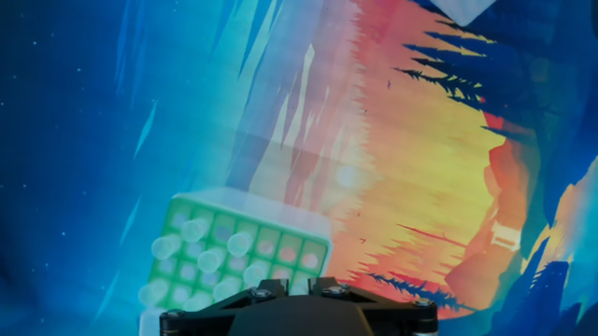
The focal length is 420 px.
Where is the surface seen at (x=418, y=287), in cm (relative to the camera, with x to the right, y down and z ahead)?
(11.9, 11.6, 43.4)

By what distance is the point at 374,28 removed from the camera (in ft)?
1.39

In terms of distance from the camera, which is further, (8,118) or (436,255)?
(8,118)

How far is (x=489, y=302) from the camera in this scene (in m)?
0.43

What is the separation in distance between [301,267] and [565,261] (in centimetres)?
28.6

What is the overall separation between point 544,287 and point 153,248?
1.224 feet

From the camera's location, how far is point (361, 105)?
42.9 centimetres

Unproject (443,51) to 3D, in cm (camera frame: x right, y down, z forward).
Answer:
(13.9, -12.1, 42.0)

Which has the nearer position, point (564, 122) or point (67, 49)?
point (564, 122)

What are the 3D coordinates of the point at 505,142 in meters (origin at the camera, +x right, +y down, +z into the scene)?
(0.200, -0.031, 0.419)

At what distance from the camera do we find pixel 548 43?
1.348 feet

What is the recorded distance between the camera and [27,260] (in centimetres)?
46.9

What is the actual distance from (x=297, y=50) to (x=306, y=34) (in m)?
0.02

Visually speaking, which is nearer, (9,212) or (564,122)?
(564,122)

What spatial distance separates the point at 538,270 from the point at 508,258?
31 millimetres

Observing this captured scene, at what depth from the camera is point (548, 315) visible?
424 millimetres

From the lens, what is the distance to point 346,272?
0.44 meters

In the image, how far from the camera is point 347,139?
1.418 ft

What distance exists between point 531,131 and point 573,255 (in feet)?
0.43

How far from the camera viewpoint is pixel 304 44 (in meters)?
0.43

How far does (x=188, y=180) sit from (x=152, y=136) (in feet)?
0.20
